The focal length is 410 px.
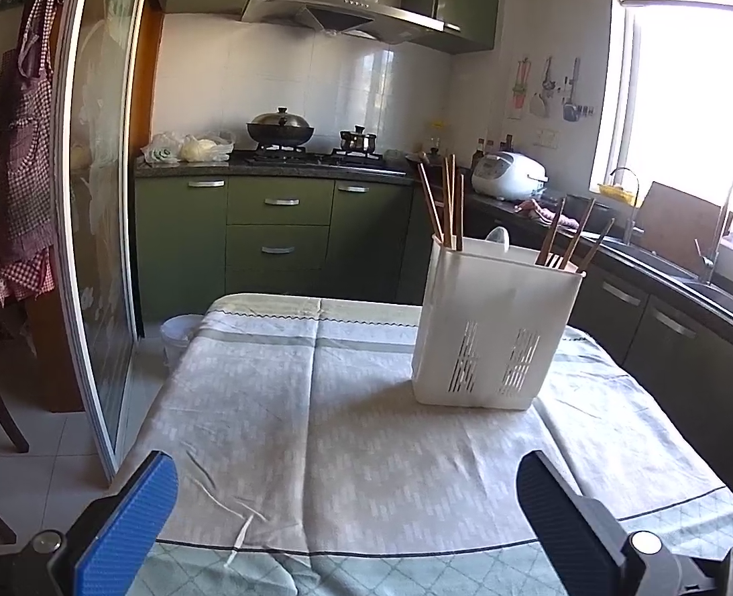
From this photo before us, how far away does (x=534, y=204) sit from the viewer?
124.0cm

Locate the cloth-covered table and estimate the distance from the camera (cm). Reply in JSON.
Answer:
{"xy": [322, 439], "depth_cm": 32.9}

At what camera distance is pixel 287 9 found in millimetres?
1628

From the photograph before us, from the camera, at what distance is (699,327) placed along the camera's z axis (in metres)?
0.722

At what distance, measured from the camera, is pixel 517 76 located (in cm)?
190.5

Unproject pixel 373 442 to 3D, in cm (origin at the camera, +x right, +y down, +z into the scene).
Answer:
(0.7, 12.2, 33.5)

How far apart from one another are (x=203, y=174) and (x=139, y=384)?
0.886 metres

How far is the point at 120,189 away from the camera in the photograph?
4.301ft

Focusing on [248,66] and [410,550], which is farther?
[248,66]

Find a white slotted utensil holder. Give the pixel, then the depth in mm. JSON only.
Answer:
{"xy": [494, 321], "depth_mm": 359}

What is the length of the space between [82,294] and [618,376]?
1119mm

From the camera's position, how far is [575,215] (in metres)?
1.491

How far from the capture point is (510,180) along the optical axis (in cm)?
159.9

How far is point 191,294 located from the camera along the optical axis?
175.1cm

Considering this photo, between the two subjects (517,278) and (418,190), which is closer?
(517,278)

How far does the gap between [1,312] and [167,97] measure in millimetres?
1354

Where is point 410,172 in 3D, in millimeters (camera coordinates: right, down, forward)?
(228, -645, 2041)

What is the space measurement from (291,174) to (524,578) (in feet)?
5.597

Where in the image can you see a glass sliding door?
[98, 204]

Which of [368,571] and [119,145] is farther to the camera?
[119,145]
